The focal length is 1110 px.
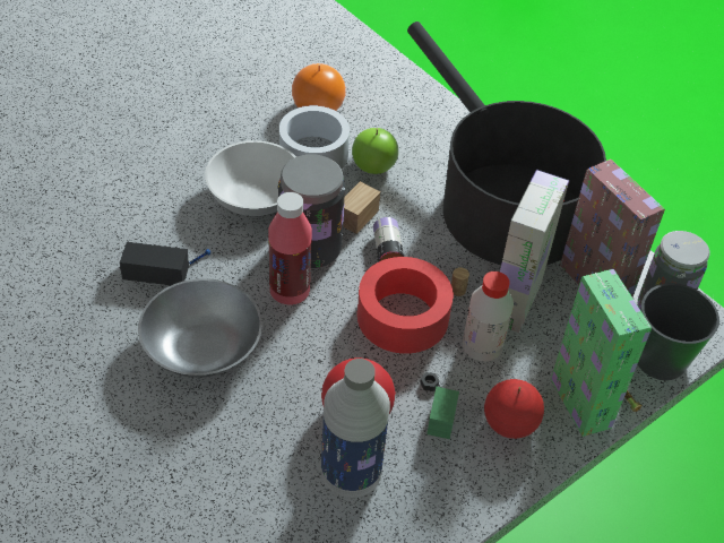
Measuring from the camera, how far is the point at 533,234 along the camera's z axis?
1243 millimetres

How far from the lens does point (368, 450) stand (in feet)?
3.741

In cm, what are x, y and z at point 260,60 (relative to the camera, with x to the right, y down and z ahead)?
(-15.4, -32.2, 169.5)

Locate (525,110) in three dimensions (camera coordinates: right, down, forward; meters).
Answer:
(0.219, -0.216, 1.493)

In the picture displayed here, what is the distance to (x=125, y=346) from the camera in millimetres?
1324

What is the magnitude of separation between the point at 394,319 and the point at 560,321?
0.222 metres

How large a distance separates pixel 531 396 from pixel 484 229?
261 mm

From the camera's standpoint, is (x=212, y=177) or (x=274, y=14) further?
(x=274, y=14)

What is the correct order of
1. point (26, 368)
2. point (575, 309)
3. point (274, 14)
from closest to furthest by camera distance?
point (575, 309)
point (26, 368)
point (274, 14)

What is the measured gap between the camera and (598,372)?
3.924 feet

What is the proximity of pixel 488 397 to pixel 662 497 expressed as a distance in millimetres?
966

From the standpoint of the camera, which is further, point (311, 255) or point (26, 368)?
point (311, 255)

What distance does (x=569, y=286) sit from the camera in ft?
4.674

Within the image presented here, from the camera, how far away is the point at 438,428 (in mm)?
1251

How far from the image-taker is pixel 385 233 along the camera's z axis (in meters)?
1.425

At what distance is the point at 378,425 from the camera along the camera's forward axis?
1.115 metres

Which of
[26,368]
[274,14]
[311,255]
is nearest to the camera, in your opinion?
[26,368]

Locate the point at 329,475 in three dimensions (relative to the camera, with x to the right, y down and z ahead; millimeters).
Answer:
(-35, 219, 1191)

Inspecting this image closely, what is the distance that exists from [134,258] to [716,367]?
72.7 cm

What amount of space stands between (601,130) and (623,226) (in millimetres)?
1514

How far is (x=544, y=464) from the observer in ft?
4.092

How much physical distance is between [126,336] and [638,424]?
2.014 ft
